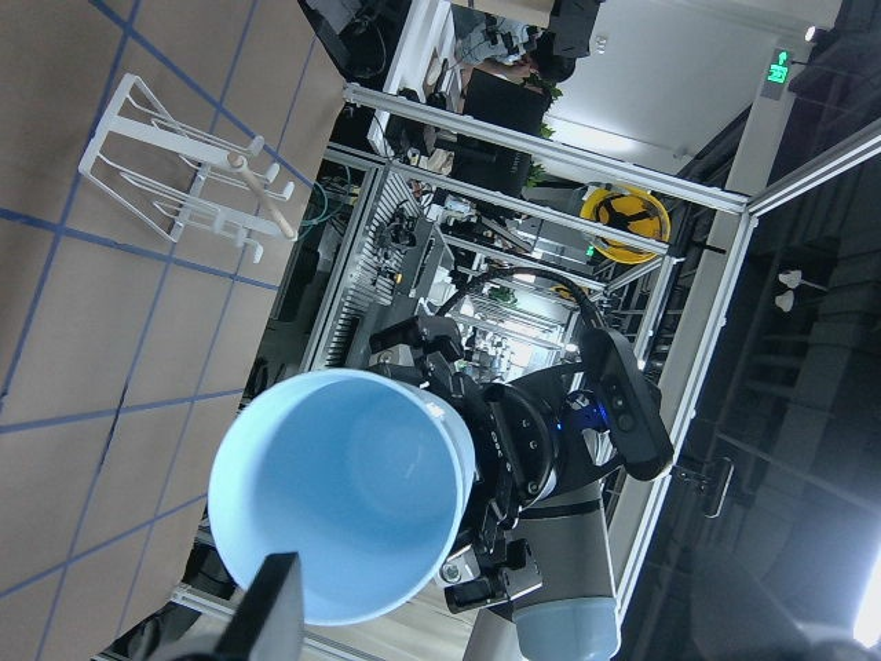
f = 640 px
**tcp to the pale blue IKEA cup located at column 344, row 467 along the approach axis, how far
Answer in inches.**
4.3 in

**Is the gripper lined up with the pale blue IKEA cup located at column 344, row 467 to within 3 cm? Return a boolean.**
false

